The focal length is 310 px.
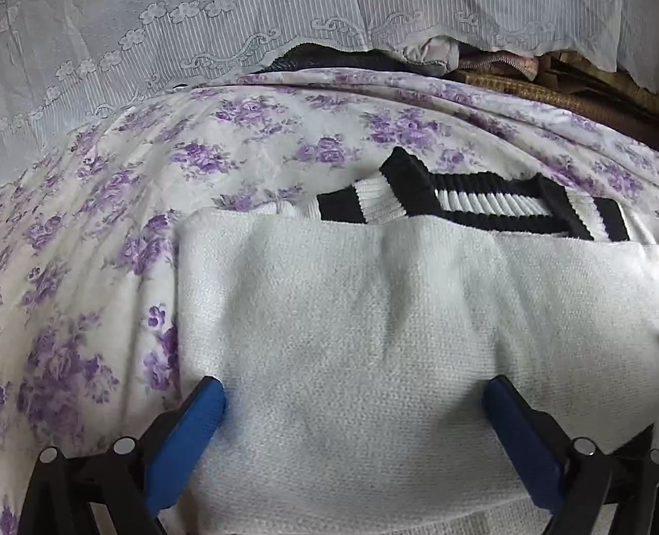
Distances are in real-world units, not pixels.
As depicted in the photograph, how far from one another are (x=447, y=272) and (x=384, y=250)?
30 mm

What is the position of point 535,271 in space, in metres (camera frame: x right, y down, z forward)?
(0.098, 0.000, 0.127)

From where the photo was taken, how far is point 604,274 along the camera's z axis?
0.121 m

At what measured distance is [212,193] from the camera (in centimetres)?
20.7

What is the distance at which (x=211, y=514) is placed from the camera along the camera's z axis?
70 millimetres

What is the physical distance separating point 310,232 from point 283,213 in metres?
0.028

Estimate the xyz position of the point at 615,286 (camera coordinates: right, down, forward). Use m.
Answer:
(0.151, 0.006, 0.115)

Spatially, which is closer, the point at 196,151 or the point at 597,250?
the point at 597,250

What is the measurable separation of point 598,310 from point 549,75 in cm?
54.4

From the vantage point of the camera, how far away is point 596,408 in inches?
3.13

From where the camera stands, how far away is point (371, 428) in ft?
0.300

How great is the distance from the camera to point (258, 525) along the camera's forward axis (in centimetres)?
7.0

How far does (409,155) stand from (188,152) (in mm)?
172

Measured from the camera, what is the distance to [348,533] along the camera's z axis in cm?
7.0

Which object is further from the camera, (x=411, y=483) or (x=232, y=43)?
(x=232, y=43)

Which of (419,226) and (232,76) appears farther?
(232,76)

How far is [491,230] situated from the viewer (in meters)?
0.166

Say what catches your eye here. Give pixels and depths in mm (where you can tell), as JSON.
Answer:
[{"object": "folded white sweater", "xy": [357, 326], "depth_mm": 116}, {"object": "floral bed sheet", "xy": [77, 275]}]
